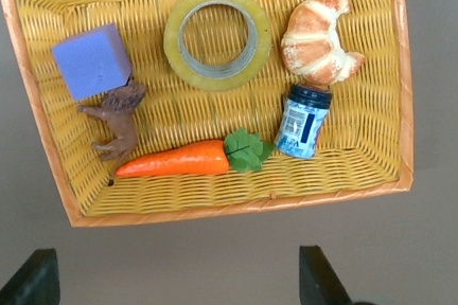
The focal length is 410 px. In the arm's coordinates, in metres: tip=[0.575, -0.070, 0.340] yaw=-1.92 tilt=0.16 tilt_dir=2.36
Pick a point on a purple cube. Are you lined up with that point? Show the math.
Purple cube: pixel (92, 59)
Where the gripper would land: (211, 90)
Offset right in the image: about -0.121 m
Offset up in the image: about 0.038 m
Image right, in the arm's axes = (cos(yaw), sin(yaw)) = (cos(-1.92), sin(-1.92)) = (-0.342, -0.940)
Image up, in the arm's axes = (-sin(yaw), cos(yaw)) = (0.940, -0.342)
Move = offset right * image right + offset up * image up = -0.121 * (-0.342, -0.940) + 0.038 * (0.940, -0.342) = (0.077, 0.101) m
Goal = tip + move = (0.575, -0.070) + (0.077, 0.101) = (0.652, 0.031) m
Length of the move = sqrt(0.077^2 + 0.101^2) = 0.127 m
Lined up (within 0.02 m)? 0.127 >= 0.02, so no
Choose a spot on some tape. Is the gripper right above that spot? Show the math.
Tape: pixel (217, 78)
Where the gripper would land: (211, 90)
Offset right in the image: about 0.006 m
Offset up in the image: about 0.013 m
Image right, in the arm's axes = (cos(yaw), sin(yaw)) = (cos(-1.92), sin(-1.92)) = (-0.342, -0.940)
Image up, in the arm's axes = (-sin(yaw), cos(yaw)) = (0.940, -0.342)
Move = offset right * image right + offset up * image up = 0.006 * (-0.342, -0.940) + 0.013 * (0.940, -0.342) = (0.010, -0.010) m
Goal = tip + move = (0.575, -0.070) + (0.010, -0.010) = (0.585, -0.080) m
Length of the move = sqrt(0.010^2 + (-0.010)^2) = 0.014 m
Lined up (within 0.02 m)? 0.014 < 0.02, so yes
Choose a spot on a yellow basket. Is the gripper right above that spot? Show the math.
Yellow basket: pixel (364, 158)
Where the gripper would land: (211, 90)
Offset right in the image: about 0.178 m
Offset up in the image: about -0.089 m
Image right, in the arm's axes = (cos(yaw), sin(yaw)) = (cos(-1.92), sin(-1.92)) = (-0.342, -0.940)
Image up, in the arm's axes = (-sin(yaw), cos(yaw)) = (0.940, -0.342)
Move = offset right * image right + offset up * image up = 0.178 * (-0.342, -0.940) + (-0.089) * (0.940, -0.342) = (-0.145, -0.137) m
Goal = tip + move = (0.575, -0.070) + (-0.145, -0.137) = (0.430, -0.207) m
Length of the move = sqrt((-0.145)^2 + (-0.137)^2) = 0.199 m
Lined up (within 0.02 m)? 0.199 >= 0.02, so no
